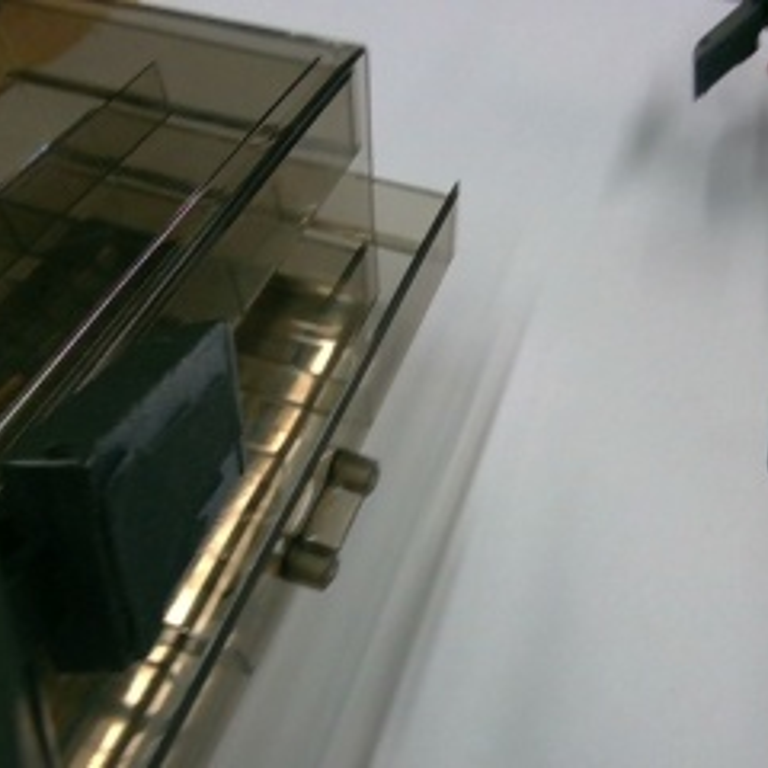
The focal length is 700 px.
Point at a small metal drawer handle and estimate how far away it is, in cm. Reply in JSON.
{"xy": [308, 568], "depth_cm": 15.1}
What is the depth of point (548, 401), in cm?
25.5
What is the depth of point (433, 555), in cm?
21.5
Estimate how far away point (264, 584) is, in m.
0.145
